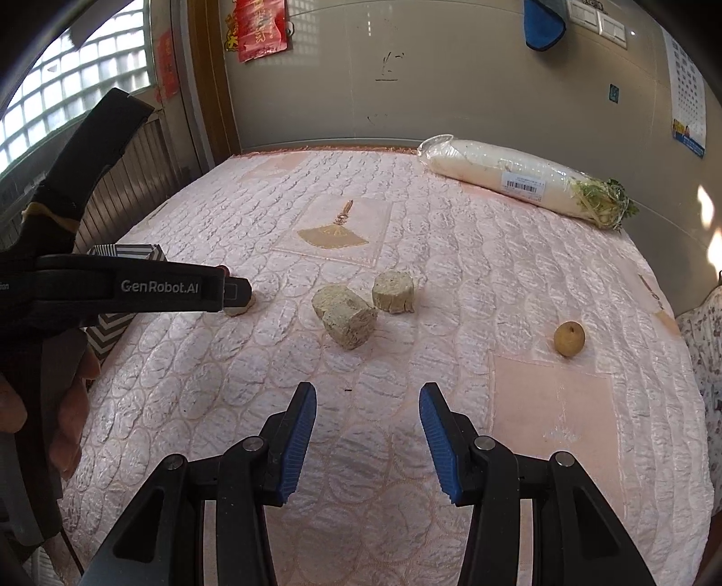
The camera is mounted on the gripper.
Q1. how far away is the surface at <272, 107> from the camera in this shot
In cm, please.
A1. Looking through the camera, the surface at <272, 107> is about 56.8 centimetres away.

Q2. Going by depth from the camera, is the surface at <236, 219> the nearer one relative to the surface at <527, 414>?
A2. No

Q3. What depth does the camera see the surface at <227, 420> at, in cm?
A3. The estimated depth of the surface at <227, 420> from the camera is 14.4 centimetres.

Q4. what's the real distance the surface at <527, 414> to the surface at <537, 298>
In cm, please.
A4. A straight line from the surface at <527, 414> to the surface at <537, 298> would be 10.5 centimetres long.

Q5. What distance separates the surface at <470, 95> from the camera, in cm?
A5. From the viewpoint of this photo, the surface at <470, 95> is 43.6 centimetres away.

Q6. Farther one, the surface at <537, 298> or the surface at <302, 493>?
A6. Between the surface at <302, 493> and the surface at <537, 298>, the one that lies farther from the camera is the surface at <537, 298>.

